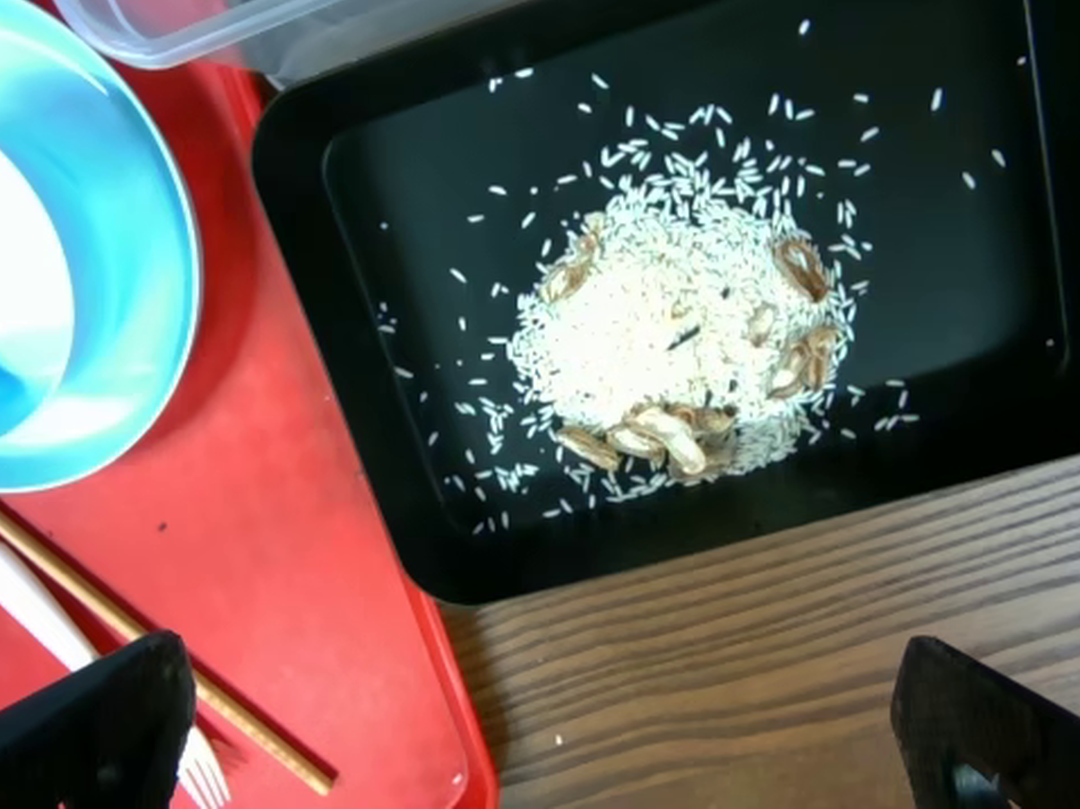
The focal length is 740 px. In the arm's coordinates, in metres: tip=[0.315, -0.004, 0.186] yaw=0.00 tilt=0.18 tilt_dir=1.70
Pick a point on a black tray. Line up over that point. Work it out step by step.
Black tray: at (1017, 319)
Where the gripper would land: (556, 370)
Offset right in the picture ≈ 0.170 m
Offset up in the picture ≈ 0.021 m
Picture right, in the arm's axes = (cos(yaw), sin(yaw)) = (cos(0.00), sin(0.00)) = (1.000, 0.000)
Picture up, in the arm's axes = (-sin(yaw), cos(yaw)) = (0.000, 1.000)
Move = offset right × picture right + offset up × picture up = 0.170 × (1.000, 0.000) + 0.021 × (0.000, 1.000) = (0.170, 0.021) m
Target = tip + move = (0.315, -0.004) + (0.170, 0.021) = (0.485, 0.017) m
Length of the move = √(0.170² + 0.021²) = 0.171 m
Already lined up (within 0.02 m)? 0.171 ≥ 0.02, so no
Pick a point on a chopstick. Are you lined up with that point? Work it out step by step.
Chopstick: at (109, 613)
Where the gripper would land: (556, 370)
Offset right in the picture ≈ -0.193 m
Offset up in the picture ≈ -0.110 m
Picture right, in the arm's axes = (cos(yaw), sin(yaw)) = (cos(0.00), sin(0.00)) = (1.000, 0.000)
Picture up, in the arm's axes = (-sin(yaw), cos(yaw)) = (0.000, 1.000)
Move = offset right × picture right + offset up × picture up = -0.193 × (1.000, 0.000) + (-0.110) × (0.000, 1.000) = (-0.193, -0.110) m
Target = tip + move = (0.315, -0.004) + (-0.193, -0.110) = (0.122, -0.114) m
Length of the move = √((-0.193)² + (-0.110)²) = 0.222 m
Lined up (within 0.02 m)? 0.222 ≥ 0.02, so no
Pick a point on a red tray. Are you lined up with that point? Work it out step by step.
Red tray: at (224, 529)
Where the gripper would land: (556, 370)
Offset right in the picture ≈ -0.140 m
Offset up in the picture ≈ -0.072 m
Picture right, in the arm's axes = (cos(yaw), sin(yaw)) = (cos(0.00), sin(0.00)) = (1.000, 0.000)
Picture up, in the arm's axes = (-sin(yaw), cos(yaw)) = (0.000, 1.000)
Move = offset right × picture right + offset up × picture up = -0.140 × (1.000, 0.000) + (-0.072) × (0.000, 1.000) = (-0.140, -0.072) m
Target = tip + move = (0.315, -0.004) + (-0.140, -0.072) = (0.175, -0.076) m
Length of the move = √((-0.140)² + (-0.072)²) = 0.157 m
Lined up (within 0.02 m)? 0.157 ≥ 0.02, so no
